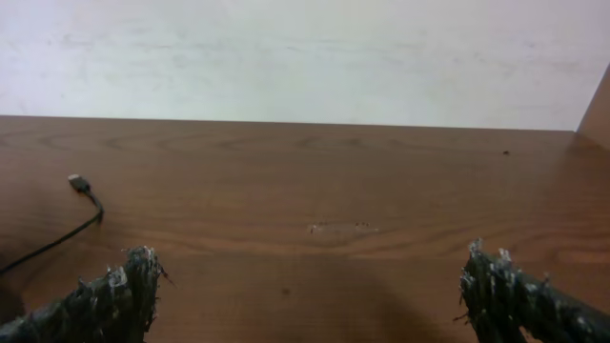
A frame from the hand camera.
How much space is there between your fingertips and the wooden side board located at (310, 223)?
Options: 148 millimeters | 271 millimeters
271 millimeters
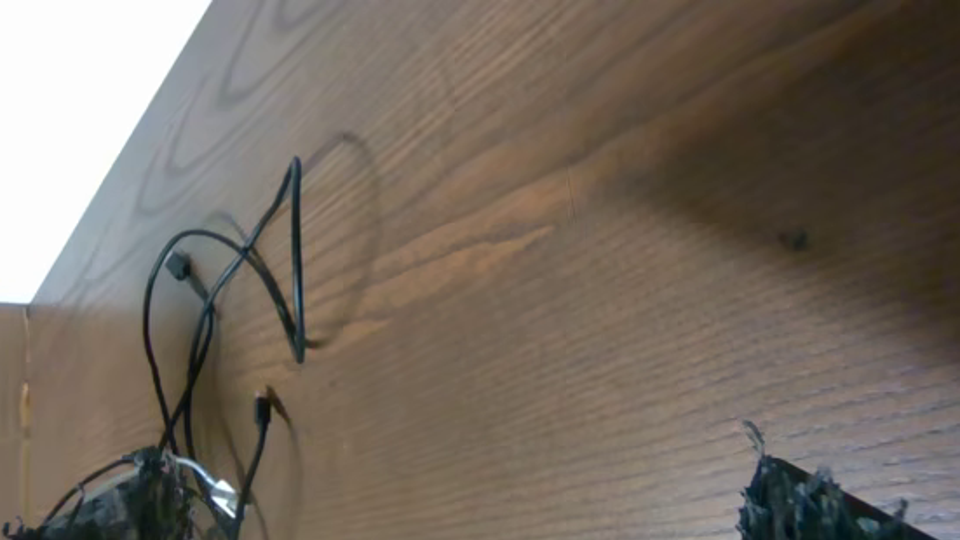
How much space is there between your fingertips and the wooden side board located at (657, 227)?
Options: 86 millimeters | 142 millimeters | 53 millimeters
142 millimeters
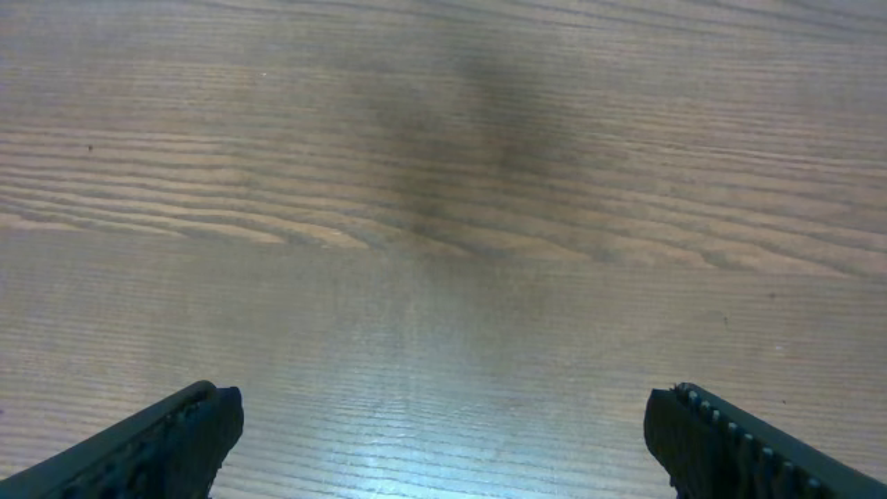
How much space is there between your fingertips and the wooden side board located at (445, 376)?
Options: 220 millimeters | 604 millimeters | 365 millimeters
220 millimeters
